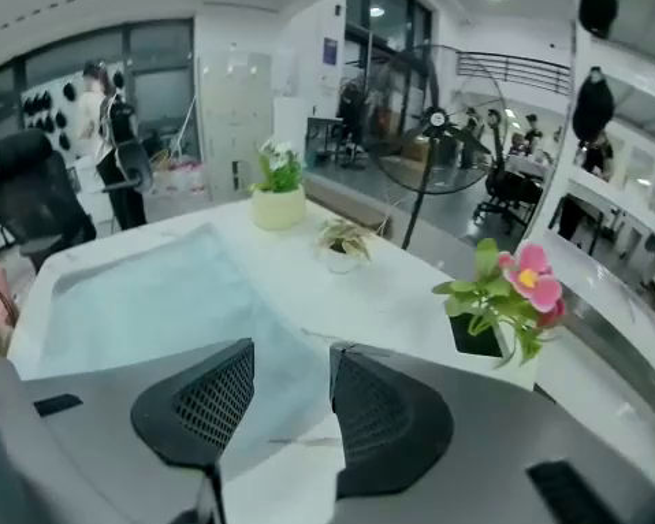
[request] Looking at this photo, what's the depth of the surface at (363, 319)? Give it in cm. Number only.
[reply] 26.6
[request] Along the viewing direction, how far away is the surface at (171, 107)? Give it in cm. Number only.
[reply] 186.7
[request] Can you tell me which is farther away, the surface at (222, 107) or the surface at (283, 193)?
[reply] surface at (222, 107)
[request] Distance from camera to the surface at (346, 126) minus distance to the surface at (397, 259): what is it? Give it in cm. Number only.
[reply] 296.4
